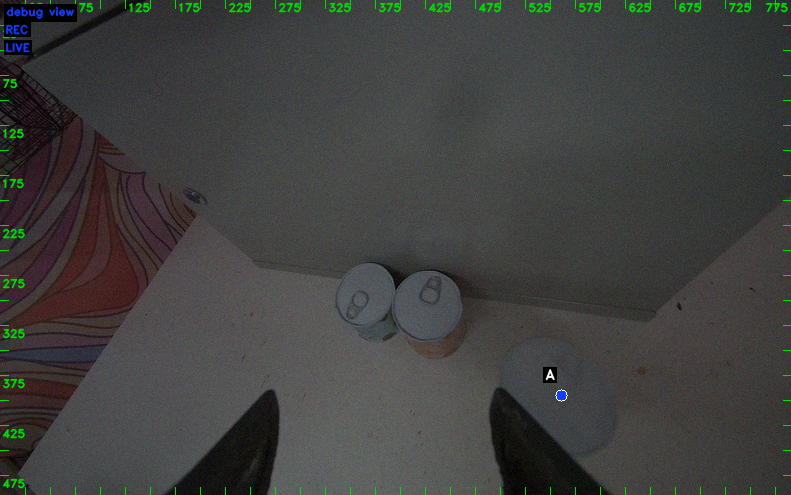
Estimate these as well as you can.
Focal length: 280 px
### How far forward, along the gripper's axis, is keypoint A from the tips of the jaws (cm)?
7.0

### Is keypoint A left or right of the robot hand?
right

